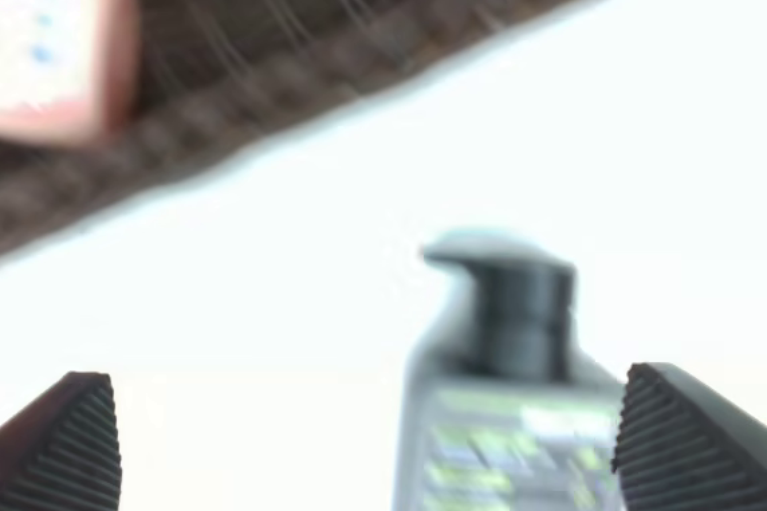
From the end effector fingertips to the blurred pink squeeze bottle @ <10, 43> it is 14 centimetres.
